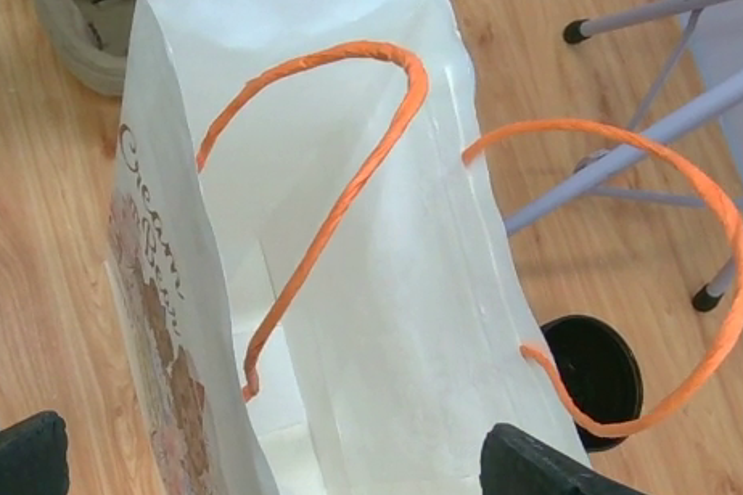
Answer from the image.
end effector tip to the black cup distance:
38 cm
TCP lateral offset to the cream paper bag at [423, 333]:
6 cm to the right
forward distance from the fingertips along the approach axis to the cream paper bag:
12 cm
